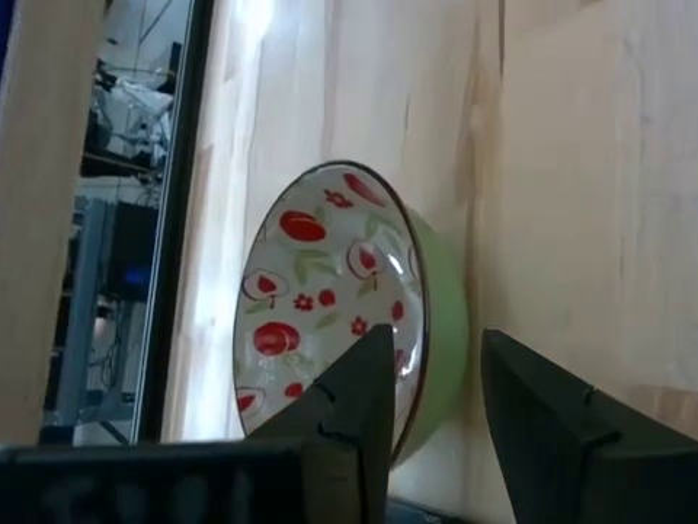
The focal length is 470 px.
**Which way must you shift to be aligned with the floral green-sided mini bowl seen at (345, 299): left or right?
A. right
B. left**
B.

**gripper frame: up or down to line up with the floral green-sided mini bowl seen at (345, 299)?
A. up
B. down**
B.

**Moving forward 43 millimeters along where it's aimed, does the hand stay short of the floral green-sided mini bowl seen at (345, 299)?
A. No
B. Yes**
B.

